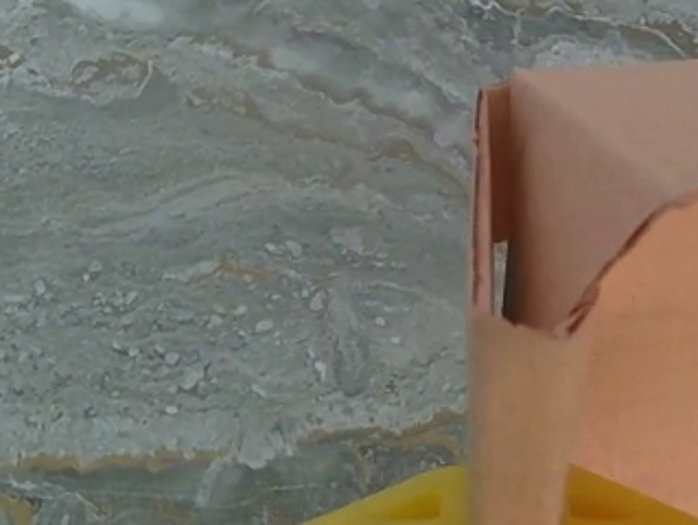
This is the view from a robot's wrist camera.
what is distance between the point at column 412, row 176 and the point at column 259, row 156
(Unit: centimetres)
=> In the real scene, the point at column 412, row 176 and the point at column 259, row 156 are separated by 4.6 cm, point to point.
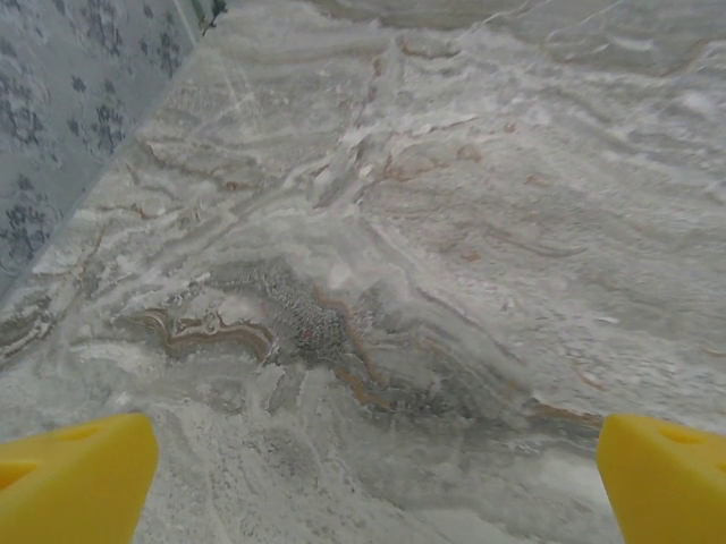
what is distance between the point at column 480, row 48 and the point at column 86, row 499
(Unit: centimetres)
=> In the real scene, the point at column 480, row 48 and the point at column 86, row 499 are separated by 34.7 cm, point to point.
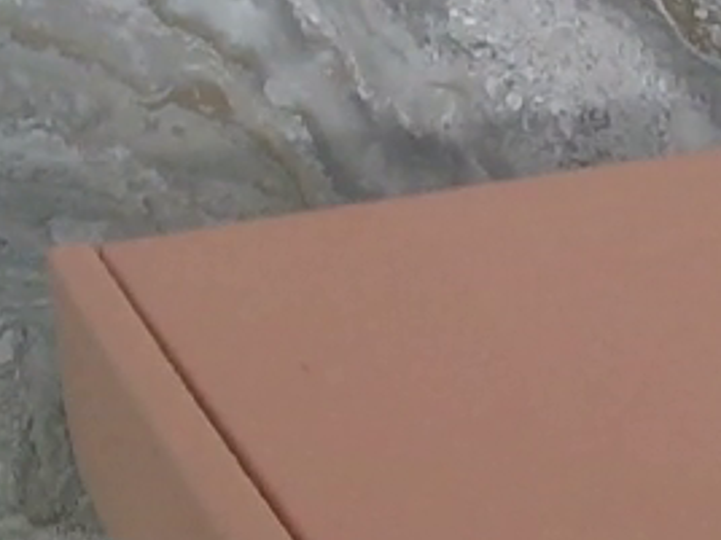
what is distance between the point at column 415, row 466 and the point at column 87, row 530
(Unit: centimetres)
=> In the real scene, the point at column 415, row 466 and the point at column 87, row 530 are separated by 8.1 cm, point to point.
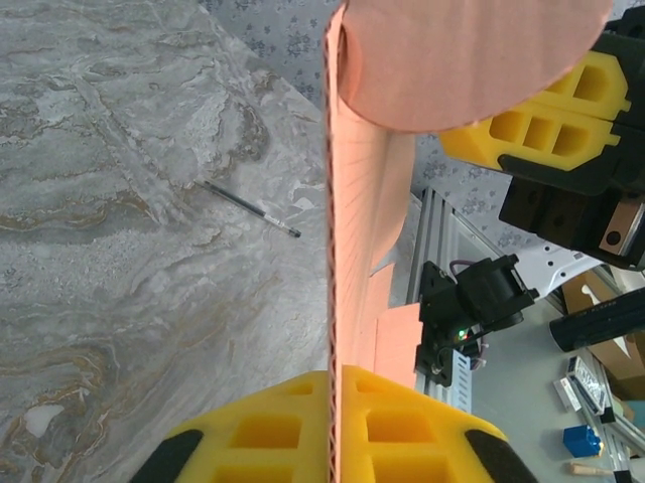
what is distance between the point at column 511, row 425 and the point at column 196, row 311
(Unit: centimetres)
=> In the real scene, the point at column 511, row 425 and the point at column 196, row 311 are separated by 49.1 cm, point to point.
